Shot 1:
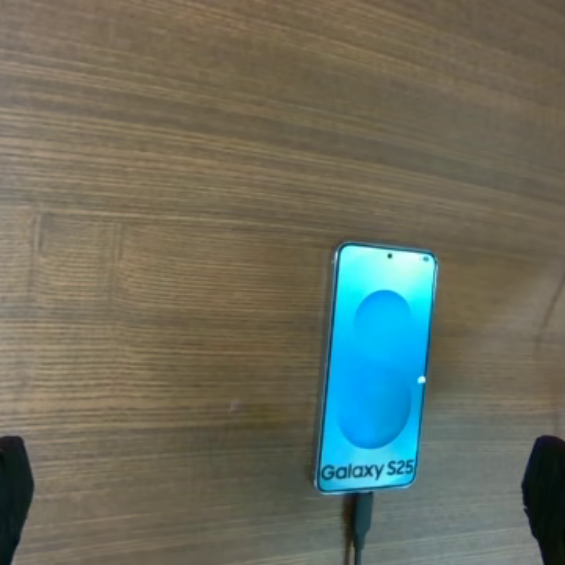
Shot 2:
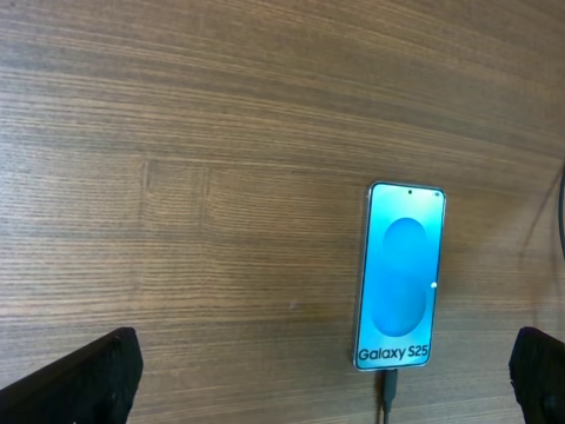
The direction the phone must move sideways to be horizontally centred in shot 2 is left.
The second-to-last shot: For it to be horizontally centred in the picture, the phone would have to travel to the left.
